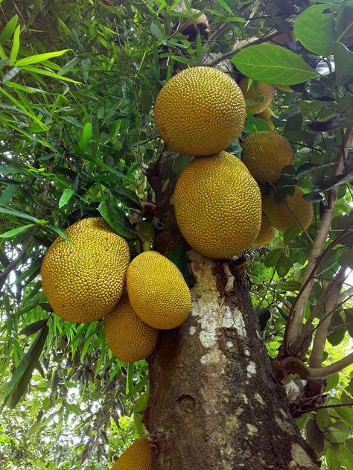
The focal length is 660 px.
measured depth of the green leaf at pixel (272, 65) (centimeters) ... 123.5
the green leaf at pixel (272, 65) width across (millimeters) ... 71
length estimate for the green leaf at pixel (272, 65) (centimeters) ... 16.0
